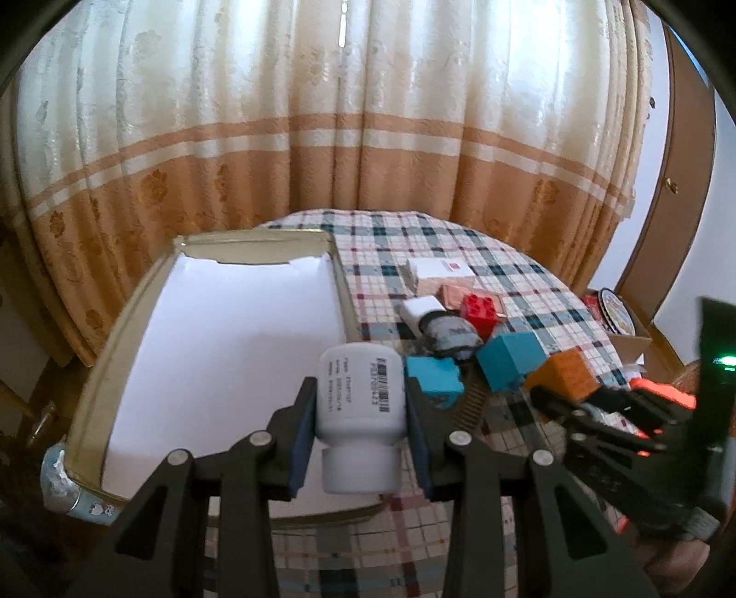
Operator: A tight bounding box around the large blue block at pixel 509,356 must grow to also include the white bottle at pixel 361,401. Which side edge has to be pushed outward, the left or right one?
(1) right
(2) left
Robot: 2
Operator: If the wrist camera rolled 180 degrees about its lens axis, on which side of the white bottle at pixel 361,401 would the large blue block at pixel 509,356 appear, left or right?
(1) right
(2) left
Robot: 2
